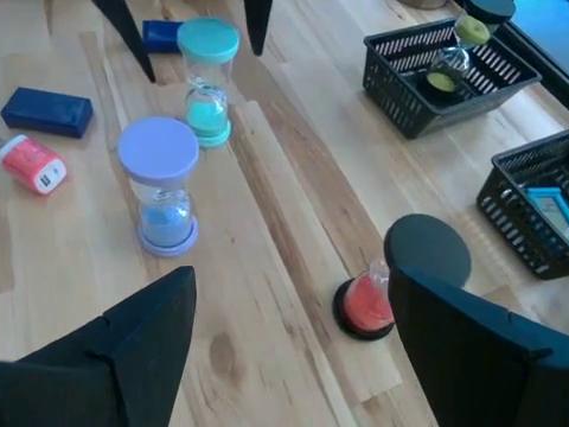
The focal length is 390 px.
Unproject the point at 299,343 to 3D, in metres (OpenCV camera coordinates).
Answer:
(0.010, 0.090, 0.266)

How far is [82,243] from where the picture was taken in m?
0.273

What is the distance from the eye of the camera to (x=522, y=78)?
1.344ft

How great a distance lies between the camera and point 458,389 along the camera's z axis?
7.8 cm

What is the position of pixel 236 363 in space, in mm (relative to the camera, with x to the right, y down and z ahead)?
(-32, 99, 251)

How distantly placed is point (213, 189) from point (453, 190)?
0.224 meters

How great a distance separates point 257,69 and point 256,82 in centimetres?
2.1

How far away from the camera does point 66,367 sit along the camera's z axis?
53 mm

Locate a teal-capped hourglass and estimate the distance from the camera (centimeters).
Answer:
(205, 81), 29.5 centimeters

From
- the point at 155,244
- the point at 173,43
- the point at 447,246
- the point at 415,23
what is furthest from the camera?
the point at 415,23

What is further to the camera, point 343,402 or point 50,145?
point 50,145

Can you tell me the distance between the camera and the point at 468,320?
0.074 meters

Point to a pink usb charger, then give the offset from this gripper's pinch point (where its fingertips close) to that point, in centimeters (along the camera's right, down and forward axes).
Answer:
[32, 164], offset (-18.9, -5.4, 15.8)

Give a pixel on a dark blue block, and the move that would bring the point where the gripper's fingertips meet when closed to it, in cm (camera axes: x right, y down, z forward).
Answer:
(48, 112), offset (-20.3, -10.3, 19.8)

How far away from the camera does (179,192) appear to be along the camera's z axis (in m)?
0.233

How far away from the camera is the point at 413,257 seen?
201mm

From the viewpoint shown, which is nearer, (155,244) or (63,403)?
(63,403)

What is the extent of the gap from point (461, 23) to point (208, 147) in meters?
0.272

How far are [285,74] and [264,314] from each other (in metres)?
0.264

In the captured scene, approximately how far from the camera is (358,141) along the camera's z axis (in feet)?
1.246
